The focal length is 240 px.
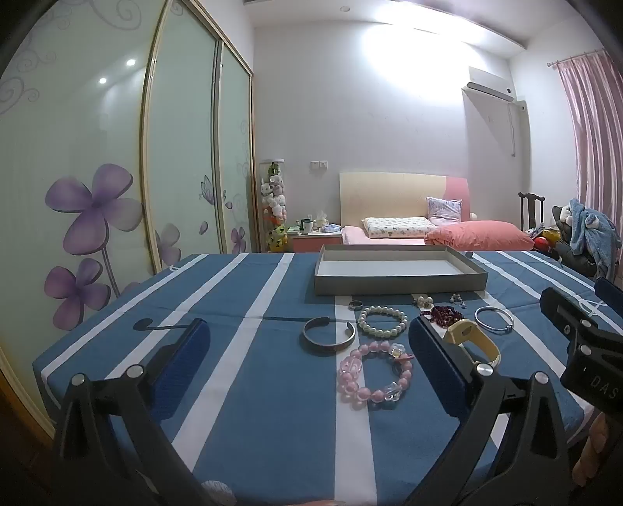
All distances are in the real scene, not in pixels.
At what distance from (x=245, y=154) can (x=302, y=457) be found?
2352 mm

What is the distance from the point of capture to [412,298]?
0.362 meters

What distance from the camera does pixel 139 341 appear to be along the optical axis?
25.4 centimetres

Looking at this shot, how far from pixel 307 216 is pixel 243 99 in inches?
54.92

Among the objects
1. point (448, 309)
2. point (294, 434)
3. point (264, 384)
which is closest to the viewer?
point (294, 434)

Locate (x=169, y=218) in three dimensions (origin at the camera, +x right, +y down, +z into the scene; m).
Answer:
(-0.719, -0.179, 1.057)

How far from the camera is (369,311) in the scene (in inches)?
13.03

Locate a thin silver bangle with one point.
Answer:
(494, 319)

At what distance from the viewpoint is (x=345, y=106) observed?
2.121 metres

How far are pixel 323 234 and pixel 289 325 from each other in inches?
73.31

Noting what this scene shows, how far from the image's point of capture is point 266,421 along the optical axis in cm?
16.2

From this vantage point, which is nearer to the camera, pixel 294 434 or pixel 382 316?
pixel 294 434

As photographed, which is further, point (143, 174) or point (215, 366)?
point (143, 174)

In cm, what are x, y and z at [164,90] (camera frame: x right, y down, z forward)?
(-74.1, -82.9, 82.4)

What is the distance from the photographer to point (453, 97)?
195.2cm

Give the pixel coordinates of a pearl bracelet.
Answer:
(382, 321)

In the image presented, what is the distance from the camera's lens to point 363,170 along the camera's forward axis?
2.291 m

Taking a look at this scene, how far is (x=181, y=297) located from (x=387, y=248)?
46.8 centimetres

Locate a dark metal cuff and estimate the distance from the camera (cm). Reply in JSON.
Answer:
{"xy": [329, 335], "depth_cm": 28.6}

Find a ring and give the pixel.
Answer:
[355,304]

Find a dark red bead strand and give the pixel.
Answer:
[444,313]

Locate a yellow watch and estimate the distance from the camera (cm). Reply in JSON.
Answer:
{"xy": [475, 338], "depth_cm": 21.9}

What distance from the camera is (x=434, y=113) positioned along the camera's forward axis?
80.39 inches
